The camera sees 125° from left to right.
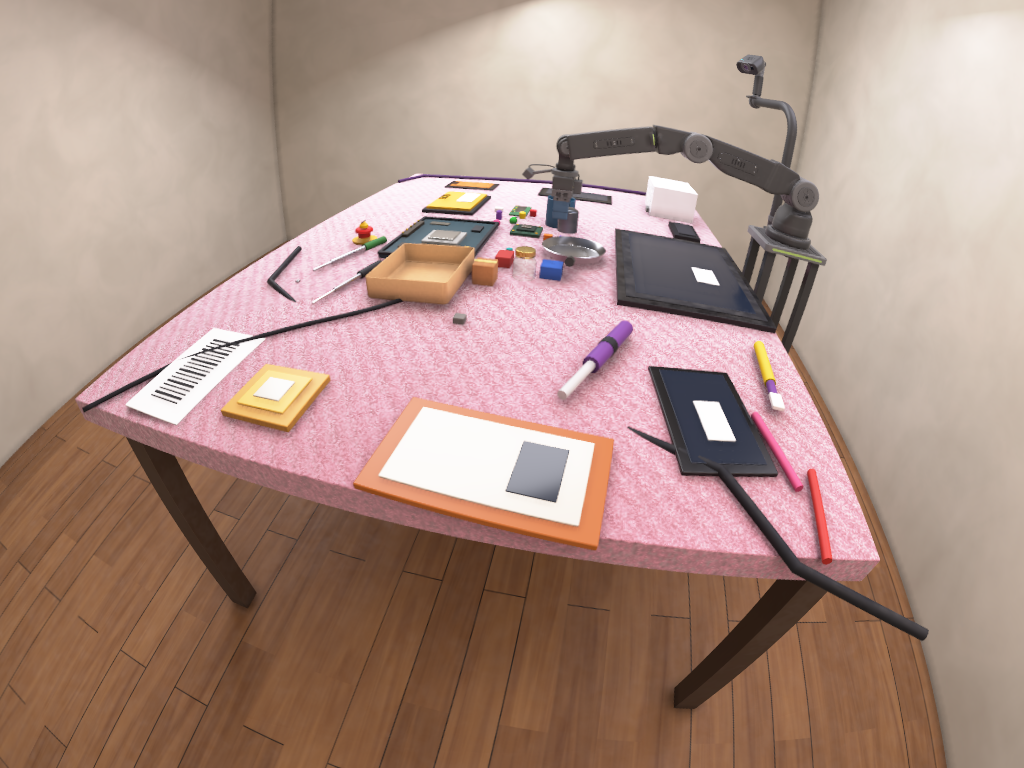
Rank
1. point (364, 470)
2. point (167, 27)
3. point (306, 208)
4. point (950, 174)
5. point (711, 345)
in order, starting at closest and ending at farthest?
point (364, 470)
point (711, 345)
point (950, 174)
point (167, 27)
point (306, 208)

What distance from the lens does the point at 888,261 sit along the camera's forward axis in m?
1.549

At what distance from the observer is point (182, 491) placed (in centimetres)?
83.2

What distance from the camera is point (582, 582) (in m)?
1.265

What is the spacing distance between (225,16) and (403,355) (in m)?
3.228

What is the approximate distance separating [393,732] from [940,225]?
2386mm

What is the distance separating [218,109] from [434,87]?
150.1 cm

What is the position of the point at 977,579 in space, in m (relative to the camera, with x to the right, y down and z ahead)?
(1.387, 0.582, 0.815)

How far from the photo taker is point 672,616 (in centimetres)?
116.8

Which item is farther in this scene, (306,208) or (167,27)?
(306,208)

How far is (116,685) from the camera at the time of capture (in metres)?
0.777

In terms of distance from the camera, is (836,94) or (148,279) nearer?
(836,94)

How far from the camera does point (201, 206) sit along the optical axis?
98.04 inches

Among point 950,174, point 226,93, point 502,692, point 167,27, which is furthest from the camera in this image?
point 226,93

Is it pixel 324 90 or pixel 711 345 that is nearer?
pixel 711 345

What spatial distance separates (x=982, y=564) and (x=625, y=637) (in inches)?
44.85

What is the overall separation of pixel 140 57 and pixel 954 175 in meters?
3.880

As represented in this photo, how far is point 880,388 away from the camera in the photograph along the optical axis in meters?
1.572

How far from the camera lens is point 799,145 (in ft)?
7.967

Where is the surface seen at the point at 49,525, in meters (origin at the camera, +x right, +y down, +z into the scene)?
(-1.780, 0.545, 1.121)

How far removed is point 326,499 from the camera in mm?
557

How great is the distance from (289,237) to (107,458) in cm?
261.9

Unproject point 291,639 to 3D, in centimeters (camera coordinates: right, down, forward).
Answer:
(-59.1, 68.5, 103.6)
